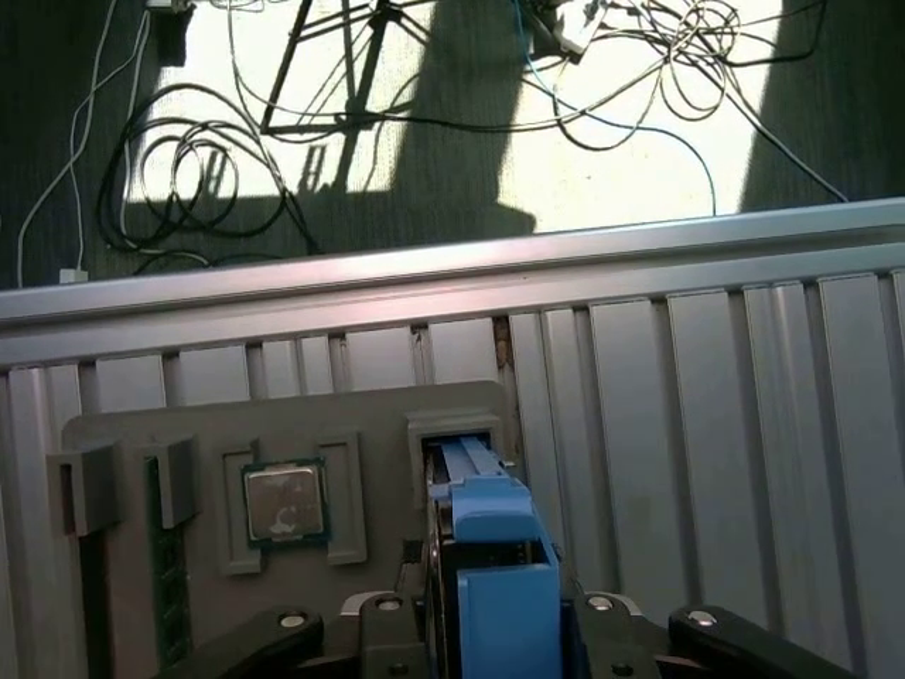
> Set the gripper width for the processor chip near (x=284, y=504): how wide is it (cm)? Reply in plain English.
The processor chip near (x=284, y=504) has a width of 3 centimeters.
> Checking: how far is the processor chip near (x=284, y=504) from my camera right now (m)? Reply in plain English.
From where the picture was taken, the processor chip near (x=284, y=504) is about 0.25 meters away.
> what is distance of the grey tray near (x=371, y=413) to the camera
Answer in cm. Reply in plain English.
The estimated depth of the grey tray near (x=371, y=413) from the camera is 26 centimeters.
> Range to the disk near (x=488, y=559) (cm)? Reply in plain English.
Along the camera's viewing axis, the disk near (x=488, y=559) is 12 centimeters out.
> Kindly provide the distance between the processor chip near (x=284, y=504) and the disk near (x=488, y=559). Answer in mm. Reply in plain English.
distance from the processor chip near (x=284, y=504) to the disk near (x=488, y=559) is roughly 156 millimeters
